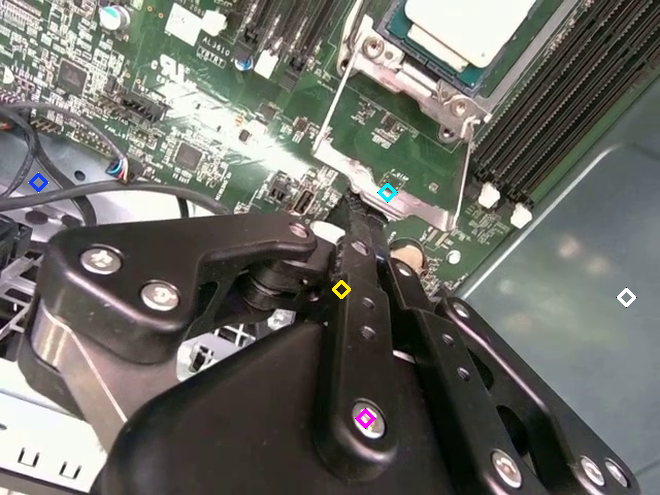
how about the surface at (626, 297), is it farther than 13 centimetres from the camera Yes.
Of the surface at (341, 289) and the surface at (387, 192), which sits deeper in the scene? The surface at (387, 192).
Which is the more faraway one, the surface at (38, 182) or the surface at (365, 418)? The surface at (38, 182).
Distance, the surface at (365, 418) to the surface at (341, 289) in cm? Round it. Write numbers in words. Four centimetres.
